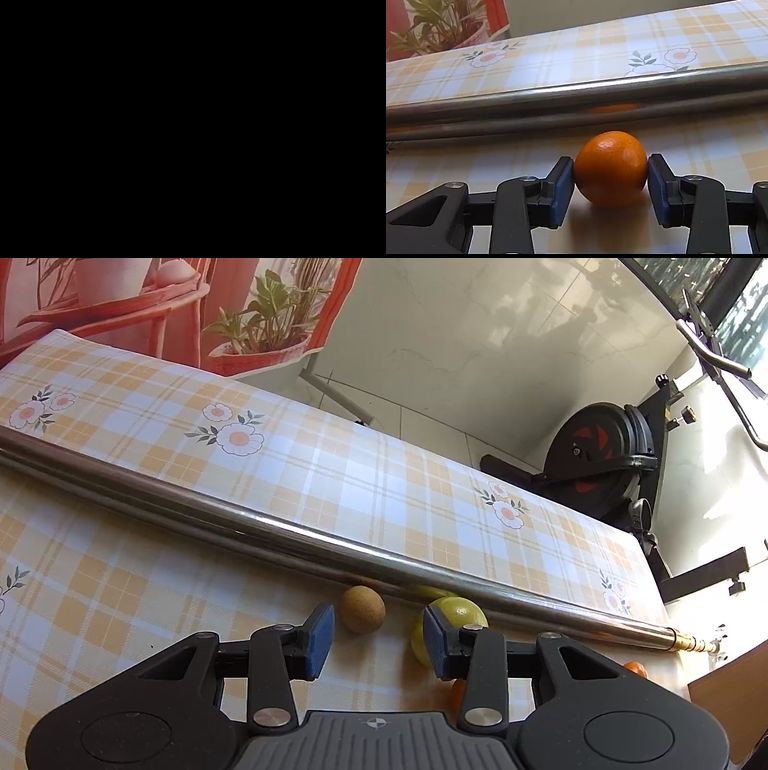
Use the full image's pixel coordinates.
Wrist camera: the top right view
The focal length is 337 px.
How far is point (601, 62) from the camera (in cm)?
28.6
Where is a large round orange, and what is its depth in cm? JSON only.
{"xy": [611, 169], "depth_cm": 12.6}
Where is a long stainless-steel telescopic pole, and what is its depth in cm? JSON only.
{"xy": [582, 97], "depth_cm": 20.1}
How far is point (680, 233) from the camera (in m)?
0.142
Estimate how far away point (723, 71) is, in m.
0.199
